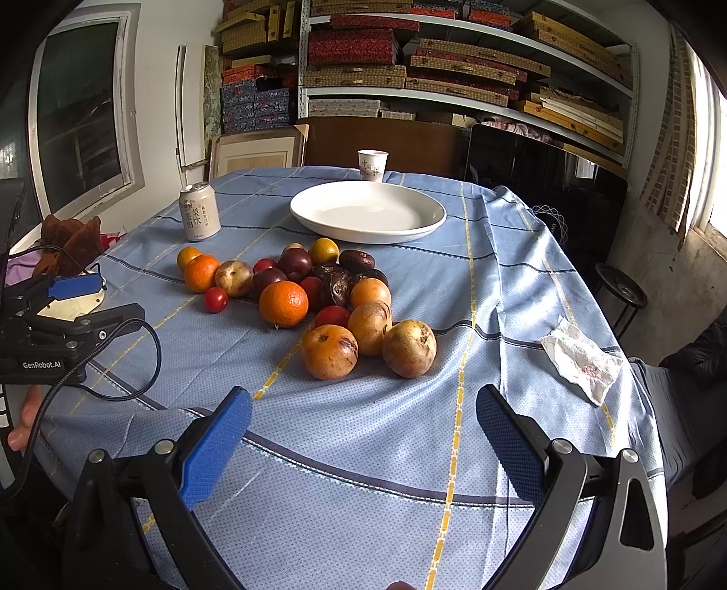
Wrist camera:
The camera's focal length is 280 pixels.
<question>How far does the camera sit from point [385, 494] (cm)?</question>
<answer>14.3</answer>
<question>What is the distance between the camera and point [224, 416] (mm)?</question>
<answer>82</answer>
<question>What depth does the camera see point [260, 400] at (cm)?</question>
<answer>18.0</answer>
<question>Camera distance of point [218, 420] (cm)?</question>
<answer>7.8</answer>
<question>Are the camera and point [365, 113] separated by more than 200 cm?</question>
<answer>Nope</answer>
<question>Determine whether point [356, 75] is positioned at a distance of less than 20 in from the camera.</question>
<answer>Nope</answer>
